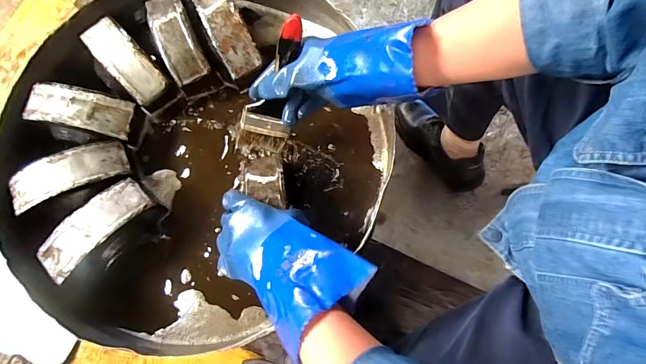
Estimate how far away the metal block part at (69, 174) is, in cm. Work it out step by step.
Endpoints: (10, 193), (125, 150)
Actual size ≈ 17.9 cm
Apparent size = √((125 − 10)² + (193 − 150)²) = 123 px
Focal length ≈ 360 px
Depth = focal length × actual size / apparent size = 360 × 17.9 / 123 = 52.4 cm
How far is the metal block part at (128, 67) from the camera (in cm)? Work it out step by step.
Endpoints: (92, 25), (159, 97)
Actual size ≈ 15.5 cm
Apparent size = √((159 − 92)² + (97 − 25)²) = 98 px
Depth = focal length × actual size / apparent size = 360 × 15.5 / 98 = 56.9 cm
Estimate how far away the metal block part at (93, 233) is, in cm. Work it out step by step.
Endpoints: (43, 267), (139, 186)
Actual size ≈ 17.4 cm
Apparent size = √((139 − 43)² + (267 − 186)²) = 126 px
Depth = focal length × actual size / apparent size = 360 × 17.4 / 126 = 49.7 cm
